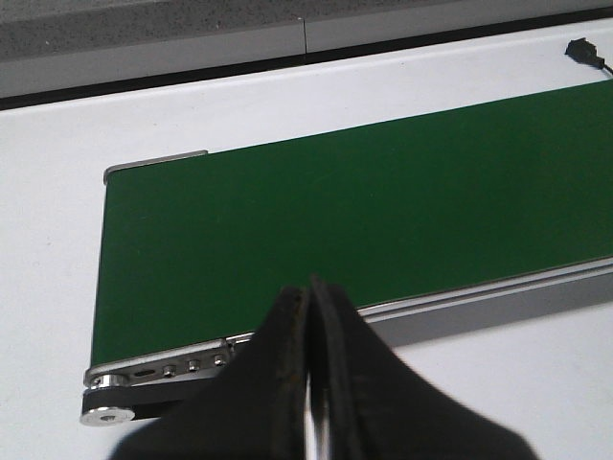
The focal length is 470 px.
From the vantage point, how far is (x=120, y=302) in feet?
0.946

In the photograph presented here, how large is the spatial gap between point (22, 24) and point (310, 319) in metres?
0.481

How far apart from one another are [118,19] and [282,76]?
0.173 meters

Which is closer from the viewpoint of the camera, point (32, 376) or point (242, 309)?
point (242, 309)

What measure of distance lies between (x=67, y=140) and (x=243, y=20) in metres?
0.217

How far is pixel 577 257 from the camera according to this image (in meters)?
0.289

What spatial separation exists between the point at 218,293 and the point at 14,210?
25.7 cm

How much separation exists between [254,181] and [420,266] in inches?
5.23

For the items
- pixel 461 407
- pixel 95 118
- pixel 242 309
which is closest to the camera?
pixel 461 407

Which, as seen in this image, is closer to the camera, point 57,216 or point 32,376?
point 32,376

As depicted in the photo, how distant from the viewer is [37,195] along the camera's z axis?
1.433 feet

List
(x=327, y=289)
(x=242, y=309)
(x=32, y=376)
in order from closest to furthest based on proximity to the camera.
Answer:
1. (x=327, y=289)
2. (x=242, y=309)
3. (x=32, y=376)

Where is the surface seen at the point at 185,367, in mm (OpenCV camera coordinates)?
(-70, 91, 270)

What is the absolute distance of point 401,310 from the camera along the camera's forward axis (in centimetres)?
28.2

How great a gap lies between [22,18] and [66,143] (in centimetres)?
12.0

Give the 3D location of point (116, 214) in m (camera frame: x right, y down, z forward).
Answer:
(-0.134, 0.004, 0.331)

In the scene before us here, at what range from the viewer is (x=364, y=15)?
1.676ft

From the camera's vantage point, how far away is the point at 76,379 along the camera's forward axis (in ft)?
1.087

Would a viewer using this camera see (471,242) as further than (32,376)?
No

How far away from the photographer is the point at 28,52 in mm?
475

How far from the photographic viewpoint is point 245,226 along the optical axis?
318 millimetres

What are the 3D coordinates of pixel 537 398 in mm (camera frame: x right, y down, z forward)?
(150, 123, 308)

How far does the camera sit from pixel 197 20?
47.8 cm
